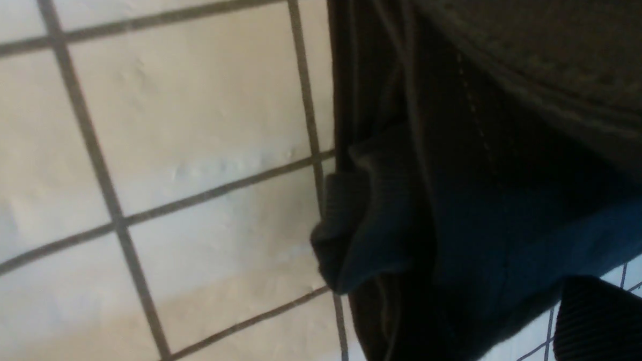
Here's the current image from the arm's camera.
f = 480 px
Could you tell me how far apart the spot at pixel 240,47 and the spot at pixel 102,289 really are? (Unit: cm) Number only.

5.6

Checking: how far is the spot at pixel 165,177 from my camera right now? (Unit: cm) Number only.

9.7

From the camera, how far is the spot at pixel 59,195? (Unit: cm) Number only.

8.9

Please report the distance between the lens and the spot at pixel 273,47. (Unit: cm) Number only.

9.9

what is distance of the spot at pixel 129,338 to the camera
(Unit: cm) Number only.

10.6

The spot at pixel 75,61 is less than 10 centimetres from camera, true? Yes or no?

yes

